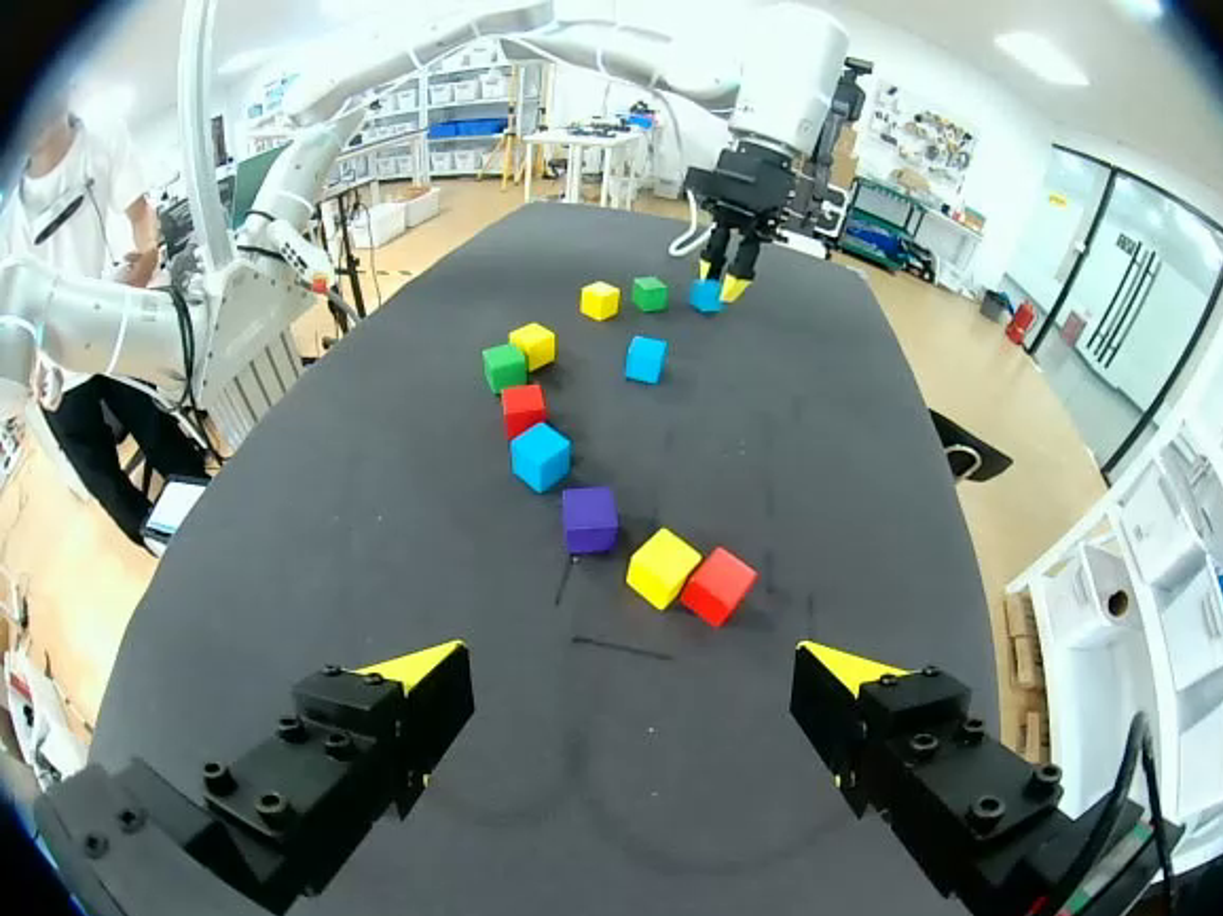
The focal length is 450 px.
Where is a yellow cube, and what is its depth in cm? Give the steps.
Pixel: (661, 565)
Edge pixels: (640, 596), (682, 540)
Apparent size = sqrt((682 - 640)^2 + (596 - 540)^2) = 70 px
True size ≈ 4.2 cm
Depth = focal length * true size / apparent size = 450 * 4.2 / 70 = 27.0 cm
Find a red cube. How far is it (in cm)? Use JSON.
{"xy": [712, 593], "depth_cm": 24.3}
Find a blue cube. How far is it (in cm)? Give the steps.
Pixel: (538, 449)
Edge pixels: (520, 436), (562, 478)
Apparent size = sqrt((562 - 520)^2 + (478 - 436)^2) = 59 px
True size ≈ 4.1 cm
Depth = focal length * true size / apparent size = 450 * 4.1 / 59 = 31.3 cm
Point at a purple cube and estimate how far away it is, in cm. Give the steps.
Pixel: (589, 506)
Edge pixels: (591, 487), (591, 553)
Apparent size = 553 - 487 = 66 px
True size ≈ 4.0 cm
Depth = focal length * true size / apparent size = 450 * 4.0 / 66 = 27.3 cm
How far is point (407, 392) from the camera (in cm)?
35.3
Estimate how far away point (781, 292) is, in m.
0.583
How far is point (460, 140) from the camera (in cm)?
303.7
